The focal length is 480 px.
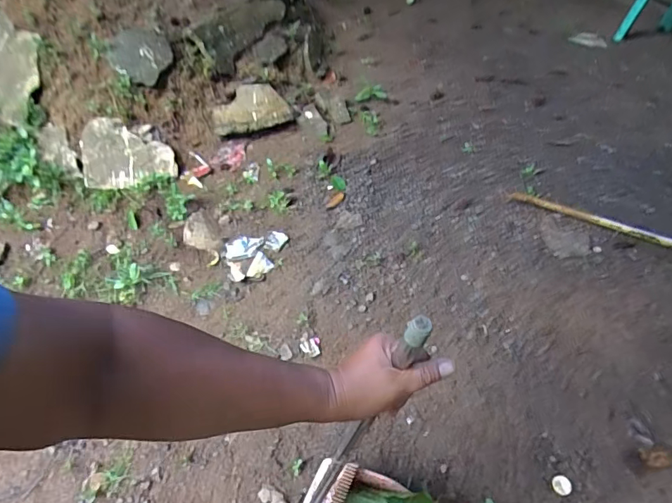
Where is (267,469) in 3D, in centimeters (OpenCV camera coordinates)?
(-15.3, 49.2, 109.2)

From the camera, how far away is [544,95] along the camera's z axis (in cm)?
184.5

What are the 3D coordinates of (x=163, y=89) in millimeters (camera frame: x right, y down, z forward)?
(-646, -609, 1807)

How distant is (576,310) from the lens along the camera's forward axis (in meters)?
1.29

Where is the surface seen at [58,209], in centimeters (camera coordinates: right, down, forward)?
(-100.5, -15.5, 175.8)

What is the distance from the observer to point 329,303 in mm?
1368

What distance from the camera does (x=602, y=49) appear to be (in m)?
2.21

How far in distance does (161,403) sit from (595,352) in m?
1.18

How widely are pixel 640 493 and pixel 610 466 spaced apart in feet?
0.22

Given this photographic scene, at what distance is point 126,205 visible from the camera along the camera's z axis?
1710 millimetres

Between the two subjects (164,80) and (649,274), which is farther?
(164,80)

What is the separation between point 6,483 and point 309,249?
0.96 meters

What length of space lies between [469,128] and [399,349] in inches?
60.61

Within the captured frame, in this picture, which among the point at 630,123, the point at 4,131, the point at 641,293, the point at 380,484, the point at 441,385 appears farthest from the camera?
the point at 4,131

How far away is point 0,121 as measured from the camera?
6.321 ft

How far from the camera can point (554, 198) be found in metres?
1.50

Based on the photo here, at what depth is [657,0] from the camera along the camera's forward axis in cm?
220.3

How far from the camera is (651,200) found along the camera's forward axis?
148.2 cm

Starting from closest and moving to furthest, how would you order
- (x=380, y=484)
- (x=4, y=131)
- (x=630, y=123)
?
(x=380, y=484) < (x=630, y=123) < (x=4, y=131)

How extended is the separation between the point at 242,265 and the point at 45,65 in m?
1.20

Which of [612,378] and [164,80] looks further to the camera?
[164,80]

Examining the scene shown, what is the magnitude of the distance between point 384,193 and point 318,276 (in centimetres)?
39.1
